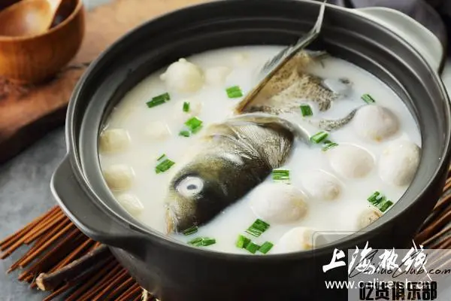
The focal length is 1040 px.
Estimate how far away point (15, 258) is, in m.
0.832
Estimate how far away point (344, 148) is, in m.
0.761
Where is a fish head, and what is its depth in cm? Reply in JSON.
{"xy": [198, 193], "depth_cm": 71.7}
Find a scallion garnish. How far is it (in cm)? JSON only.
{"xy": [202, 241], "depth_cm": 70.1}
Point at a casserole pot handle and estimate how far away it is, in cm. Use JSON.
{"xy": [87, 210], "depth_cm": 66.8}
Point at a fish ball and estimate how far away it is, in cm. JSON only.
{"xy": [278, 202], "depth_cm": 71.6}
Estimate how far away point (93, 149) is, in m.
0.745
